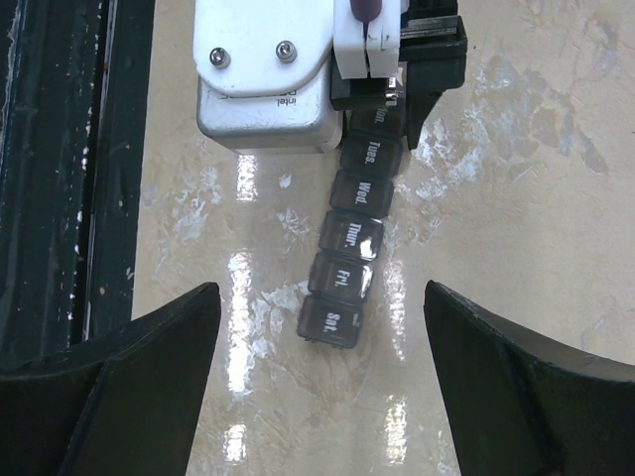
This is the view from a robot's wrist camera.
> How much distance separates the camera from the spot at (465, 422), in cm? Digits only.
10.6
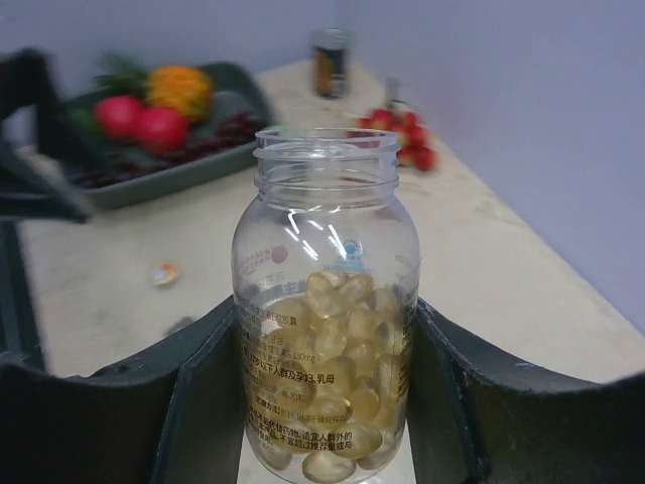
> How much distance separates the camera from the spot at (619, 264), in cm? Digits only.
53.2
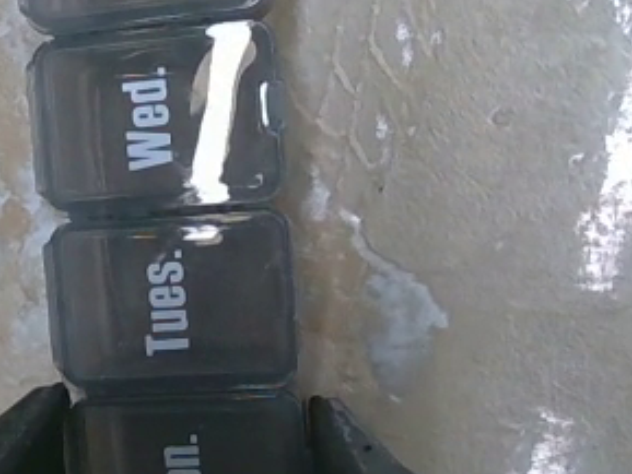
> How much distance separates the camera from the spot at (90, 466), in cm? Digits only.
13.3
